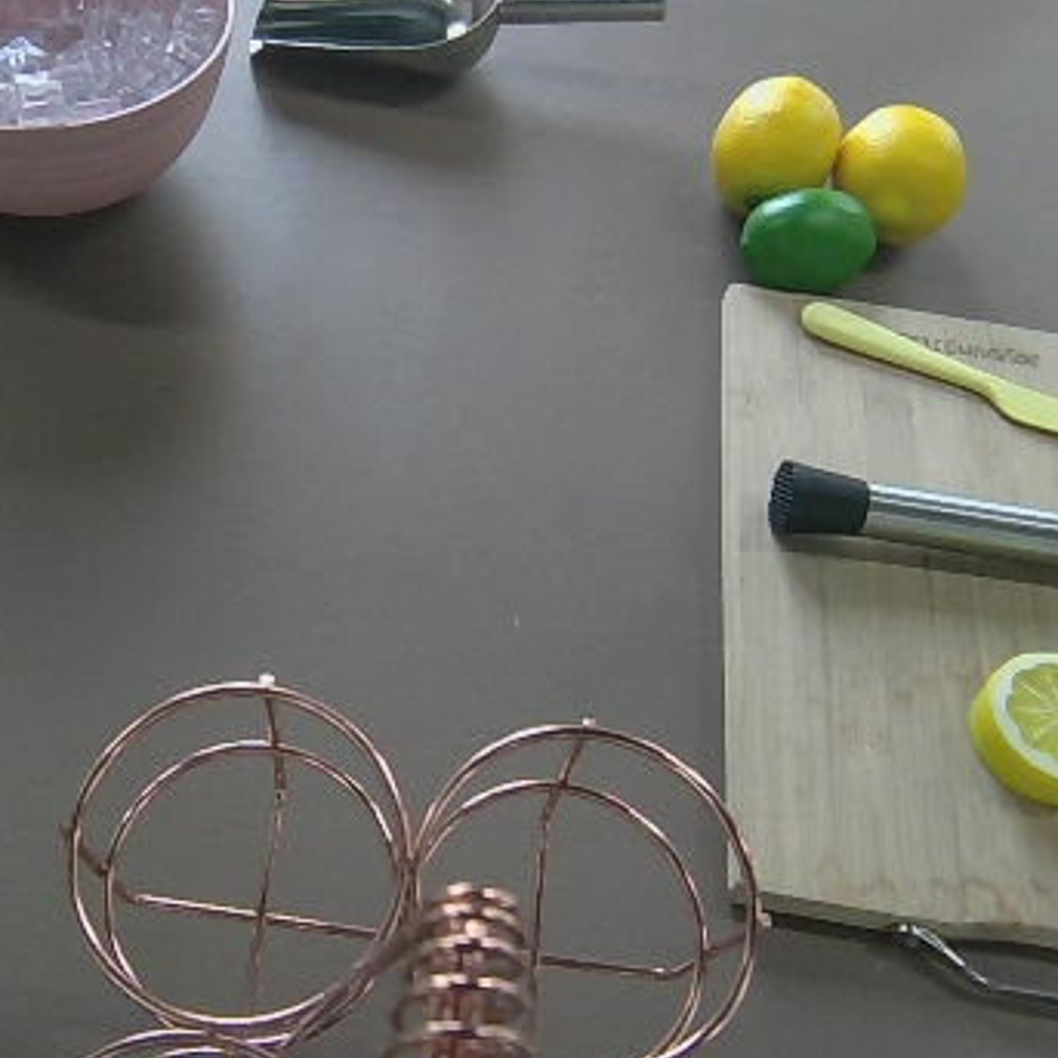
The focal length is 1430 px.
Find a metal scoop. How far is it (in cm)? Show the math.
Location: (417, 10)
Opposite edges: (260, 13), (664, 13)
Apparent size = 664 − 260 = 404 px
True size ≈ 23.1 cm
Depth = focal length × true size ÷ apparent size = 1430 × 23.1 ÷ 404 = 81.8 cm
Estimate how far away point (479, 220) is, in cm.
76.8
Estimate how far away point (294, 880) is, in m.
0.537
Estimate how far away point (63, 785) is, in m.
0.555
